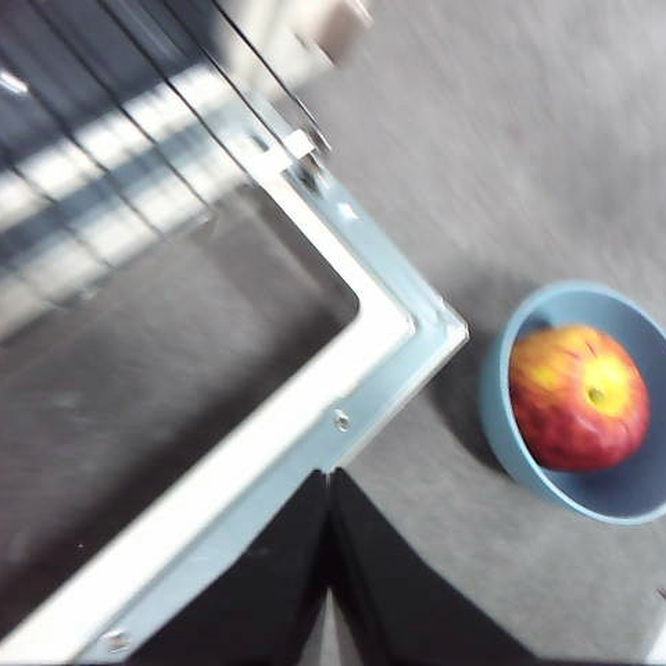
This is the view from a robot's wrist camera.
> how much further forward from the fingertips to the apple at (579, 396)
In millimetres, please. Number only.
169
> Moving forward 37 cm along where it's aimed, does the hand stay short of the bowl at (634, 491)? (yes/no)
No.
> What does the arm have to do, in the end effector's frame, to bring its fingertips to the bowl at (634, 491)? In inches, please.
right 6.2, down 4.8 and forward 6.9
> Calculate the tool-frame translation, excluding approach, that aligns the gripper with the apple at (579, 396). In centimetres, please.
right 11.9 and down 6.3
